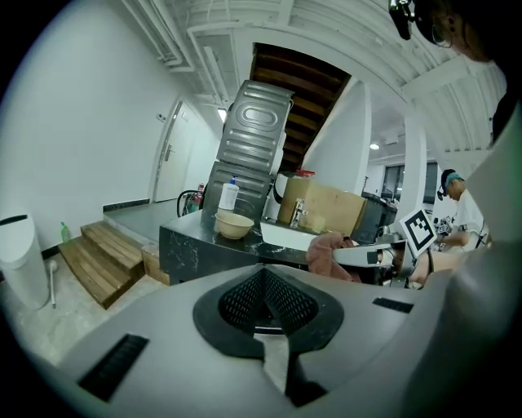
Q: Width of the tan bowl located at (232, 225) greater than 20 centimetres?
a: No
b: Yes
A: a: No
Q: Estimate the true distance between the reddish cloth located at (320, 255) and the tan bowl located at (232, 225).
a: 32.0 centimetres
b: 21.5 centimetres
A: b: 21.5 centimetres
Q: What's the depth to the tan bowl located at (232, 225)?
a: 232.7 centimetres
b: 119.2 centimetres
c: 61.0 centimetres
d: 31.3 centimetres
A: d: 31.3 centimetres
